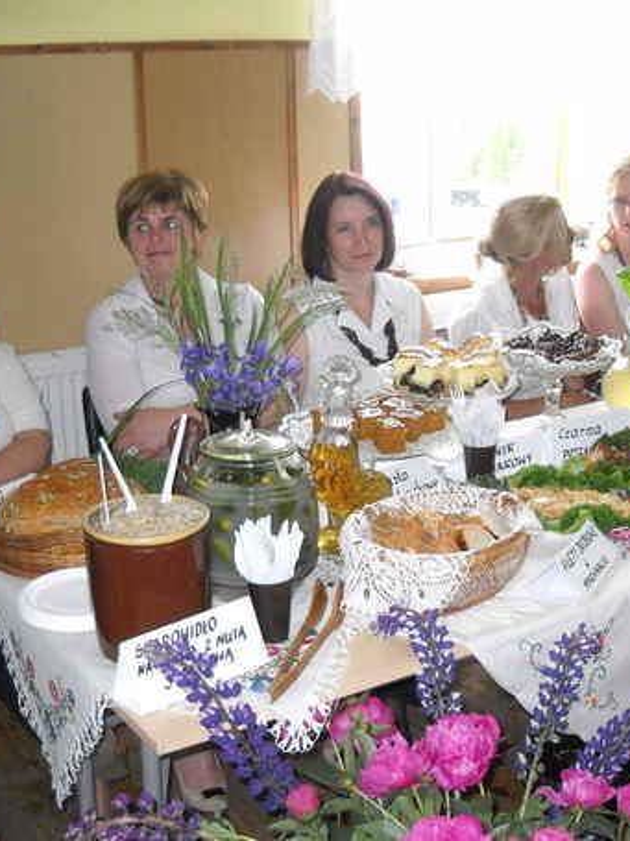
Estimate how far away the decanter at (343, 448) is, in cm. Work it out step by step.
Edge pixels: (346, 359), (326, 554)
True span: about 34.8 cm
Span in pixels = sqrt((346 - 326)^2 + (554 - 359)^2) = 196 px
Focal length: about 1230 px
Distance from the camera = focal length * true span / span in pixels = 1230 * 34.8 / 196 = 218.4 cm
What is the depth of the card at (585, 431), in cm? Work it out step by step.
Edge pixels: (554, 433), (610, 412)
True span: about 13.8 cm
Span in pixels = sqrt((610 - 554)^2 + (433 - 412)^2) = 60 px
Distance from the camera = focal length * true span / span in pixels = 1230 * 13.8 / 60 = 282.9 cm
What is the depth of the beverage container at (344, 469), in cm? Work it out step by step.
Edge pixels: (343, 359), (327, 554)
True span: about 34.7 cm
Span in pixels = sqrt((343 - 327)^2 + (554 - 359)^2) = 196 px
Distance from the camera = focal length * true span / span in pixels = 1230 * 34.7 / 196 = 217.8 cm
